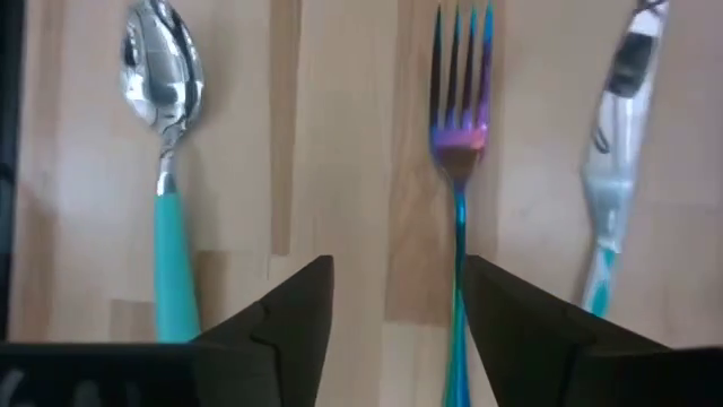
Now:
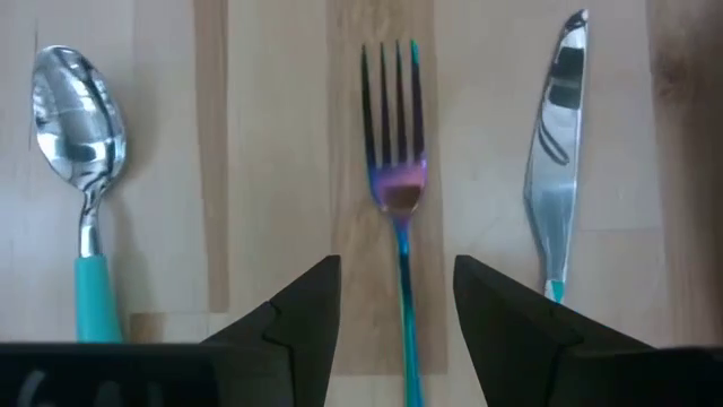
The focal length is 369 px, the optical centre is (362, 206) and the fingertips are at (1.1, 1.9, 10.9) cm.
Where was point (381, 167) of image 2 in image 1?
[442, 129]
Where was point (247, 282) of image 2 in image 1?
[308, 229]
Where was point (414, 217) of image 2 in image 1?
[471, 178]
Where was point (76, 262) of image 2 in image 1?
[155, 199]
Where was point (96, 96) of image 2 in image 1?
[181, 43]
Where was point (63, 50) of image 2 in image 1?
[157, 1]
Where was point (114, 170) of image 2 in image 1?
[192, 114]
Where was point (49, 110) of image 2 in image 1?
[138, 52]
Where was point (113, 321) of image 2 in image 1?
[184, 258]
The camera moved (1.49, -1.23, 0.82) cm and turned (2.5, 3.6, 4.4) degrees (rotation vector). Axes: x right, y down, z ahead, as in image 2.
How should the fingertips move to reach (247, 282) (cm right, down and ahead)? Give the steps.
In image 1: (308, 229)
Lens distortion: small
Without the rotation = (308, 229) rotated by (-2.5, -3.6, -4.4) degrees = (286, 251)
Parallax in x = 286 − 247 = 39 px
Pixels from centre = 286 − 362 = -76 px
Depth = (focal length × move right − pixels from centre × move ahead) / parallax = (369 × 1.49 − (-76) × 0.82) / 39 = (549.81 − (-62.32)) / 39 = 612.13 / 39 = 15.7 cm
Right of the camera = (x − centre x) × depth / focal length = (247 − 362) × 15.7 / 369 = -4.9 cm
Down from the camera = (y − centre y) × depth / focal length = (282 − 206) × 15.7 / 369 = 3.2 cm
Offset = (right, down, depth) − fingertips = (-4.9, 3.2, 15.7) − (1.1, 1.9, 10.9) = (-6.0, 1.3, 4.8) cm
Is that point where the fingertips would close? no
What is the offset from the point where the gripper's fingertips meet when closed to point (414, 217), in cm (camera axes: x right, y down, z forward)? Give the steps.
In image 1: (471, 178)
Lens distortion: small
Without the rotation = (471, 178) rotated by (-2.5, -3.6, -4.4) degrees = (444, 187)
Parallax in x = 444 − 414 = 30 px
Pixels from centre = 444 − 362 = 82 px
Depth = (focal length × move right − pixels from centre × move ahead) / parallax = (369 × 1.49 − 82 × 0.82) / 30 = (549.81 − 67.24) / 30 = 482.57 / 30 = 16.1 cm
Right of the camera = (x − centre x) × depth / focal length = (414 − 362) × 16.1 / 369 = 2.3 cm
Down from the camera = (y − centre y) × depth / focal length = (217 − 206) × 16.1 / 369 = 0.5 cm
Offset = (right, down, depth) − fingertips = (2.3, 0.5, 16.1) − (1.1, 1.9, 10.9) = (1.2, -1.4, 5.2) cm
Is that point where the fingertips would close? no
